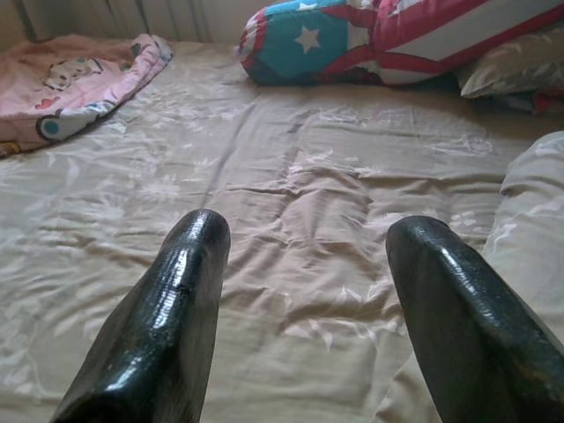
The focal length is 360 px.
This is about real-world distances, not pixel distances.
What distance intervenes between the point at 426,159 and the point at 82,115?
799mm

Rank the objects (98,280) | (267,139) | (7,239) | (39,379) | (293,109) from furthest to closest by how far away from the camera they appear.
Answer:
(293,109)
(267,139)
(7,239)
(98,280)
(39,379)

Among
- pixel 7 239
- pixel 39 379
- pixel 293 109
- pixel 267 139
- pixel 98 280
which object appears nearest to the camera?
pixel 39 379

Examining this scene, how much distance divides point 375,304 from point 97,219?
1.595 feet

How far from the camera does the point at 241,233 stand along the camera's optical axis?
1.915ft

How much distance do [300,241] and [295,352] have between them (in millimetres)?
191

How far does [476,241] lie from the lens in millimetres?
568

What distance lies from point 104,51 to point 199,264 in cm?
139.8

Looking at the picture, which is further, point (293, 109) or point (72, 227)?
point (293, 109)

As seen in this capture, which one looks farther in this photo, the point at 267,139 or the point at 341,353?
the point at 267,139

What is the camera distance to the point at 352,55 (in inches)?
38.74

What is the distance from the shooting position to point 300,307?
1.537 ft

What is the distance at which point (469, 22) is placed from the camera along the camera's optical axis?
79.8 cm

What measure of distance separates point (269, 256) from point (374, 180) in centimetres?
28.7

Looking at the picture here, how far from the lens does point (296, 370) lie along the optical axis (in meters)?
0.404

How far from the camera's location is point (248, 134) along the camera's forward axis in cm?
84.3

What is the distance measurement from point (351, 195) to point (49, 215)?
54.7 centimetres

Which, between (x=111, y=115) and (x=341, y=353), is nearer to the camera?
(x=341, y=353)

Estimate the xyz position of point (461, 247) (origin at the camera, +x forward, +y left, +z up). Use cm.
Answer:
(7.6, -3.9, -0.8)

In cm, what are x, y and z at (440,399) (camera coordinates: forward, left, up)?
(7.6, -3.4, -4.1)

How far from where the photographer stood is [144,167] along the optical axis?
74.4cm

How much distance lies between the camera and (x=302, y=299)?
0.478m

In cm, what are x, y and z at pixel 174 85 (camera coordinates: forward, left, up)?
(107.2, 33.2, 38.4)
